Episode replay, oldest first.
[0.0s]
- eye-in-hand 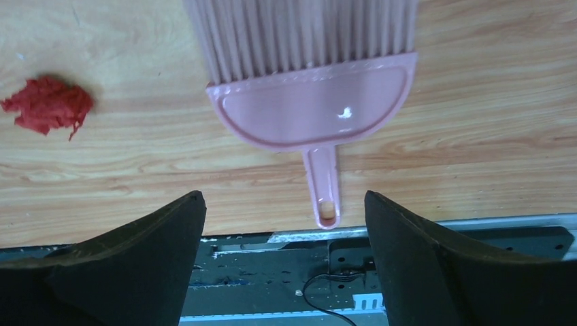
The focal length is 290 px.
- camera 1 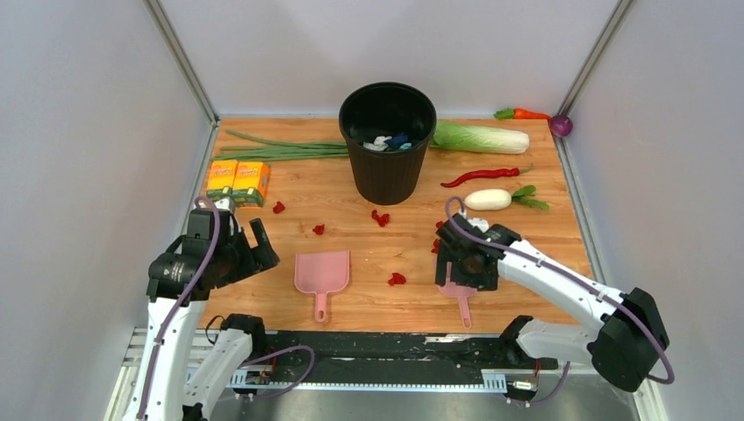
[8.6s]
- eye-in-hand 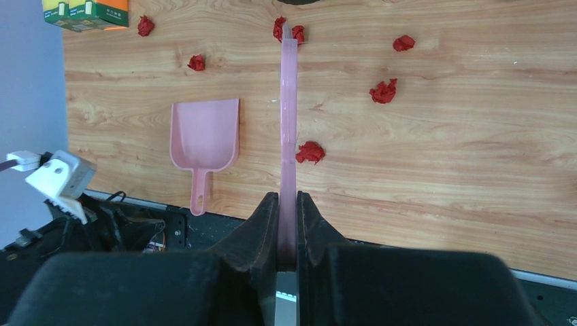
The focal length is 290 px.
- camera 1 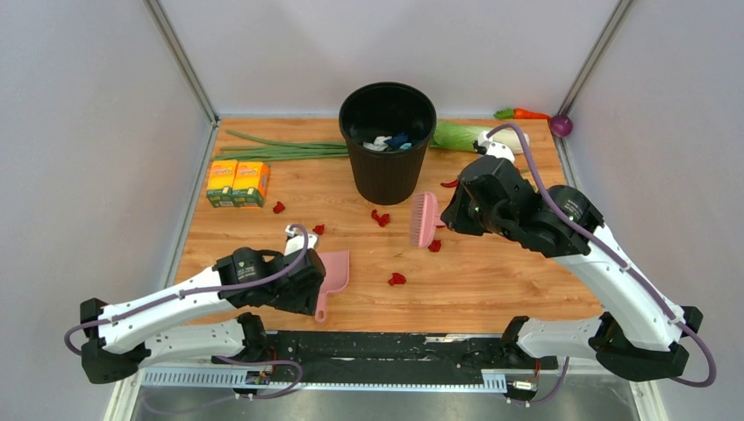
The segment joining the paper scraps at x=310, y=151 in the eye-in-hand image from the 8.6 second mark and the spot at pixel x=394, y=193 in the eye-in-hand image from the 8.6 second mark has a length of 139 mm.
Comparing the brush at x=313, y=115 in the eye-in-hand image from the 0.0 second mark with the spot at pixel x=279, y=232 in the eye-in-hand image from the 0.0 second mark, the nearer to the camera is the brush at x=313, y=115 in the eye-in-hand image from the 0.0 second mark.
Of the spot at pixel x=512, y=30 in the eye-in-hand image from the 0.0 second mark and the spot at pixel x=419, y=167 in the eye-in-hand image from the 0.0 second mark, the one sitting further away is the spot at pixel x=419, y=167 in the eye-in-hand image from the 0.0 second mark.
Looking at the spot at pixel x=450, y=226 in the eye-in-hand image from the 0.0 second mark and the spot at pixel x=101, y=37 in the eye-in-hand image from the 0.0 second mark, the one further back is the spot at pixel x=450, y=226 in the eye-in-hand image from the 0.0 second mark.
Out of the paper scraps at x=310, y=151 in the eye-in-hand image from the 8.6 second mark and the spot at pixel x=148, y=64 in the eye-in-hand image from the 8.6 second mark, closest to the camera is the paper scraps at x=310, y=151 in the eye-in-hand image from the 8.6 second mark.
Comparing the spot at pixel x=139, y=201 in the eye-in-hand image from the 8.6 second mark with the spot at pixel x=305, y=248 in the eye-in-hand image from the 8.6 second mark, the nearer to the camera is the spot at pixel x=305, y=248 in the eye-in-hand image from the 8.6 second mark.
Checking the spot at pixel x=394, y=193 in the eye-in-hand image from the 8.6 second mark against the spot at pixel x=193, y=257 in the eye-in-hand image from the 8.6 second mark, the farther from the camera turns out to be the spot at pixel x=394, y=193 in the eye-in-hand image from the 8.6 second mark.
